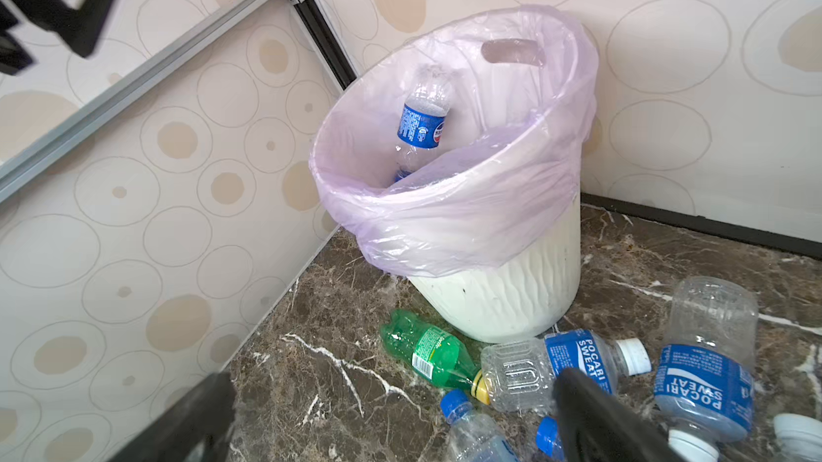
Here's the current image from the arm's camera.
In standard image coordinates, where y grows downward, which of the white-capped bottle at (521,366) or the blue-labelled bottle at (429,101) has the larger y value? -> The white-capped bottle.
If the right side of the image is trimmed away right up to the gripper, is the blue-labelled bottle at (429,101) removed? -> Yes.
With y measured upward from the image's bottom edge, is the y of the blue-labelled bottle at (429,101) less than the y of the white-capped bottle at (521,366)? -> No.
